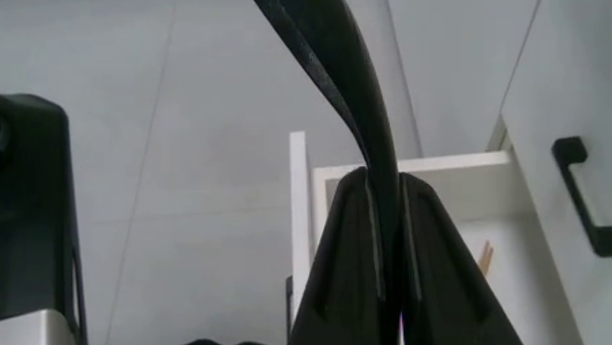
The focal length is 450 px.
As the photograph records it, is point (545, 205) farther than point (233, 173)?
No

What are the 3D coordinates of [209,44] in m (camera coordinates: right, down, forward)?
(-0.309, -0.414, 1.504)

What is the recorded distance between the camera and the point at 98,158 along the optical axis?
1.308 meters

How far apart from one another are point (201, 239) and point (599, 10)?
3.220 feet

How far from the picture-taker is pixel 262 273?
102.4cm

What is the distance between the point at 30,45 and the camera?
5.427ft

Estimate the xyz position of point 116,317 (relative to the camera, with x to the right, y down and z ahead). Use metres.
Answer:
(-0.428, 0.330, 1.035)

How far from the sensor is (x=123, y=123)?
53.88 inches

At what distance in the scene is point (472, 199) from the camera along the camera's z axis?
1.835 feet

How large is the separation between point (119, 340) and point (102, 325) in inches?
2.27

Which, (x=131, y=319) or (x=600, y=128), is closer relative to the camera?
(x=600, y=128)

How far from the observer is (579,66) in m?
0.304

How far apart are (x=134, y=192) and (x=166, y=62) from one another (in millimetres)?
485

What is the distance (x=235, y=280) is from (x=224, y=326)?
0.106m

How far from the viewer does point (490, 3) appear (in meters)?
0.479

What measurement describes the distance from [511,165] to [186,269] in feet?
2.654

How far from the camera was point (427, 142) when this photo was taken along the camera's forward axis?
0.927 m

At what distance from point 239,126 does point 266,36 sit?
37.5cm

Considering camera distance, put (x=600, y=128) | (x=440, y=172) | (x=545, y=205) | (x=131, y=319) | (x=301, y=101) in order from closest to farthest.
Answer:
1. (x=600, y=128)
2. (x=545, y=205)
3. (x=440, y=172)
4. (x=131, y=319)
5. (x=301, y=101)

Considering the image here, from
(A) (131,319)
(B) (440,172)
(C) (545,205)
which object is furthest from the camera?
(A) (131,319)

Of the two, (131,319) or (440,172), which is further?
(131,319)

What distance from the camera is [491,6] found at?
48.0 cm

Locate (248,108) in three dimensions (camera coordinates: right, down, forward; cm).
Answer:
(-16.1, -18.3, 131.7)
